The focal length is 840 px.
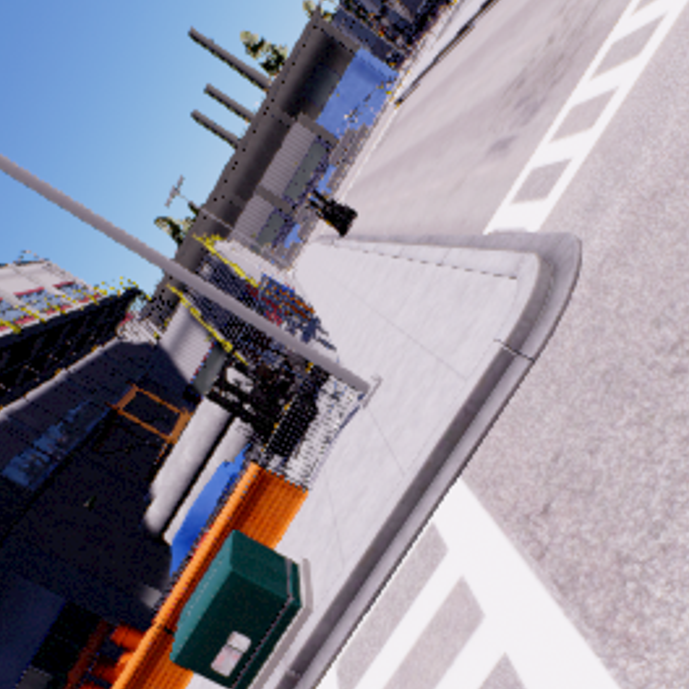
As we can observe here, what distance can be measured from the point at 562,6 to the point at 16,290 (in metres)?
35.9

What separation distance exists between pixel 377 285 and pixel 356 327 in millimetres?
1264

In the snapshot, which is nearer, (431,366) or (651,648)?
(651,648)

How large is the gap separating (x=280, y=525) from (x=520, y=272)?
20.1 ft

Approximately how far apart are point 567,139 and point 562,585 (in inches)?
330

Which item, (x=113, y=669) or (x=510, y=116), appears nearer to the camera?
(x=510, y=116)

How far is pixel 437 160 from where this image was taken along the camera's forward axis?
2469 centimetres

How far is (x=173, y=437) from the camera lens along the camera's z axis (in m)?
30.7

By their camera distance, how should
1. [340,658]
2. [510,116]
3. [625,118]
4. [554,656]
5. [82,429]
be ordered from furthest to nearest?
[82,429], [510,116], [625,118], [340,658], [554,656]

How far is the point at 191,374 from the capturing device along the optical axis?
1774 inches

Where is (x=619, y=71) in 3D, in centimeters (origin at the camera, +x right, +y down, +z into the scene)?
(371, -355, 1184)

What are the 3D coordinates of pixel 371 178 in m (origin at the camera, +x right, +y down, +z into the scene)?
(1.48, -8.32, 45.89)

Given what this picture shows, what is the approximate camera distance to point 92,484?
2749 cm

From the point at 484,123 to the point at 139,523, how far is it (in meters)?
16.0

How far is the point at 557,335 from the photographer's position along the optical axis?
26.9 feet

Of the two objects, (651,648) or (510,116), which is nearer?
(651,648)

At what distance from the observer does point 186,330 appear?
4480cm

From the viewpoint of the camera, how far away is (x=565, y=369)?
7541 millimetres

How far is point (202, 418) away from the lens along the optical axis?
2725 centimetres

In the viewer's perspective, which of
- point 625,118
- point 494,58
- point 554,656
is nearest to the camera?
point 554,656

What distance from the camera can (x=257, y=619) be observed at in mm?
9358

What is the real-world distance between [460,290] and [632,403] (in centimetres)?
583

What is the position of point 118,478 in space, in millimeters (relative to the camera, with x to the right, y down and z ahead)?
(-7903, 4879, 29052)
